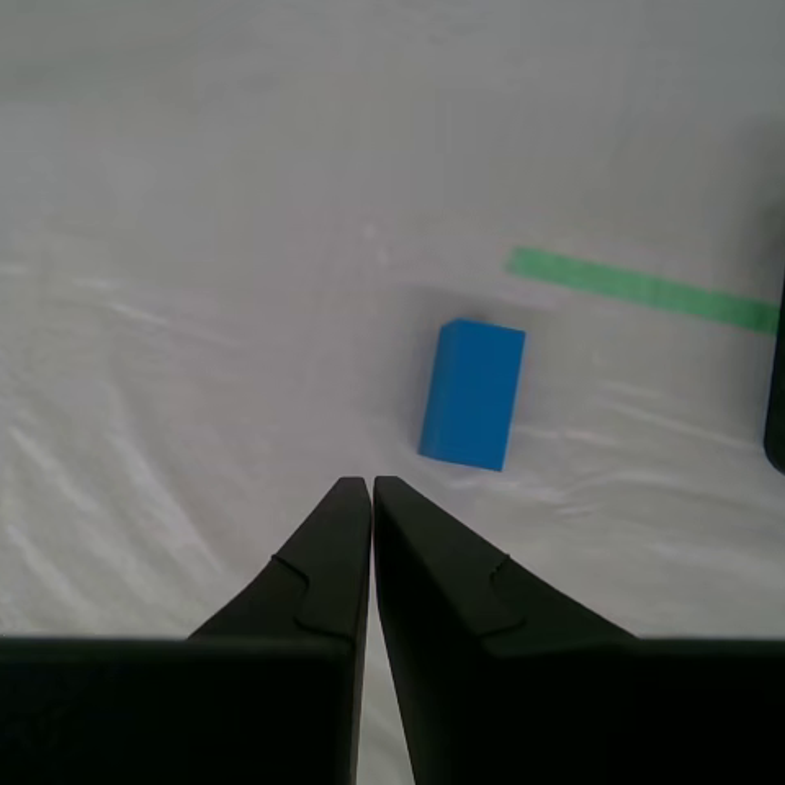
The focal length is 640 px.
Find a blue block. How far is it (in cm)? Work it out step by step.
Location: (475, 394)
Edges: (460, 462), (484, 322)
Size in the image = √((484 - 460)² + (462 - 322)²) = 142 px
Real size ≈ 7.9 cm
Distance = focal length × real size / size in the image = 640 × 7.9 / 142 = 35.6 cm
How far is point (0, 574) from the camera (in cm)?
37.5
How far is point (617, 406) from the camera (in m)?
0.39
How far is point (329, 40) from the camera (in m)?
0.39
